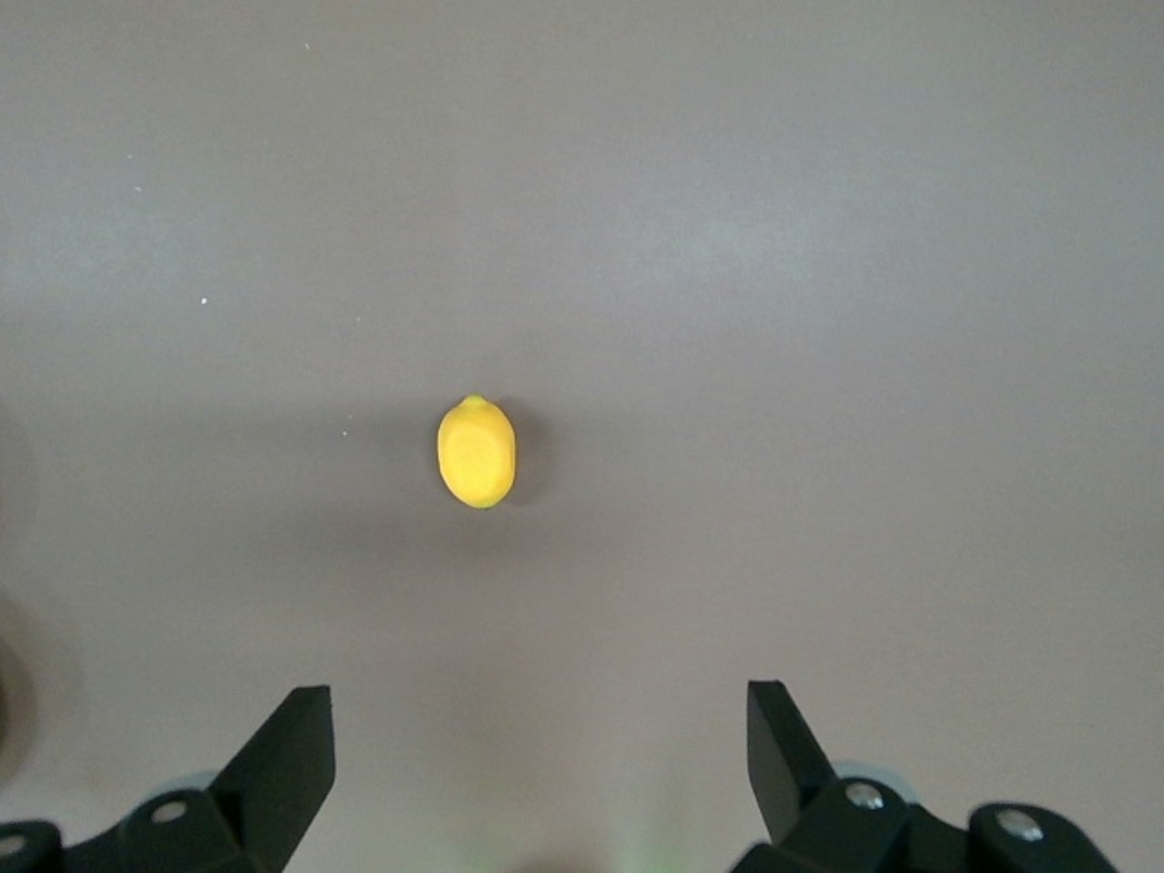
What's the end-to-end length of the lemon at pixel (475, 437)? Give it in centimetres. Digits only.
8.9
would the lemon at pixel (475, 437) be more than 3 centimetres across
Write 1 for yes and 0 for no.
1
Estimate the distance from the camera to the lemon at pixel (475, 437). Give it in centimetres. Digits only.
54.2
